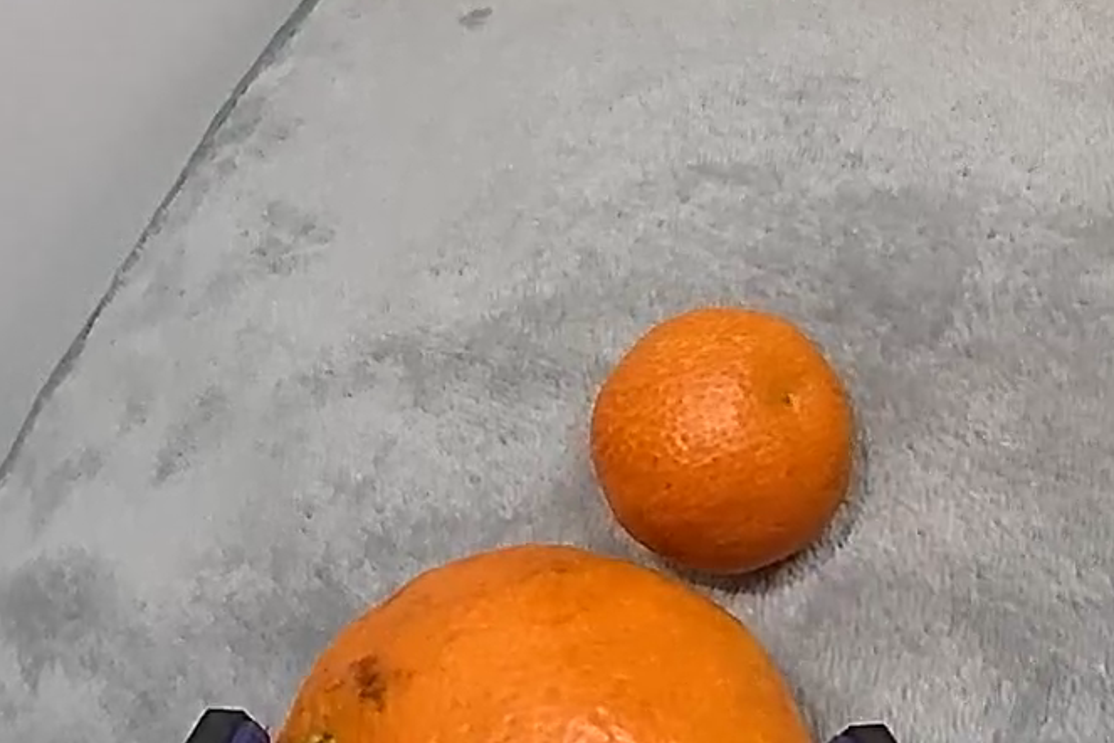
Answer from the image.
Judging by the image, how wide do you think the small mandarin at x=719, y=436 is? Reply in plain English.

3.6 centimetres wide.

